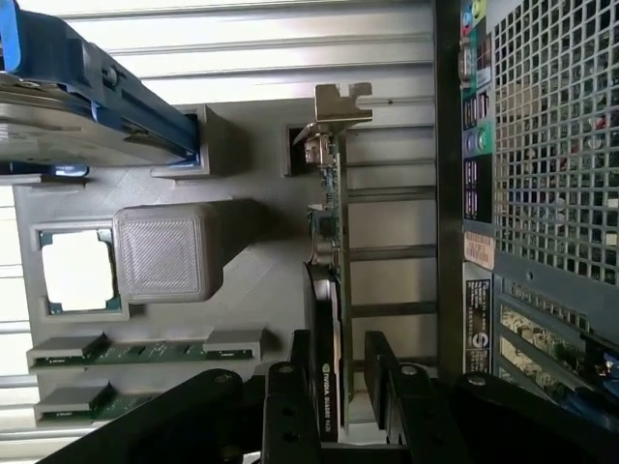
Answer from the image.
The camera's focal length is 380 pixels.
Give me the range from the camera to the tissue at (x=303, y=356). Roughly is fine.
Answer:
Not in frame.
Give a pixel on a pale sticker, and its distance along the optical axis in cm.
Answer:
(x=478, y=249), 22 cm
How much distance separates the camera from the surface at (x=541, y=226)? Roughly is fine.
Answer:
~16 cm.
Where in the image do you see a black label, and how far from the camera (in cm)?
Answer:
(x=475, y=319), 24 cm
How far is it from the surface at (x=264, y=261) over to the surface at (x=600, y=117)? Roughly is fine.
Answer:
~19 cm.
Where in the image do you see a computer case, and how far from the camera (in cm)?
Answer:
(x=542, y=145), 15 cm
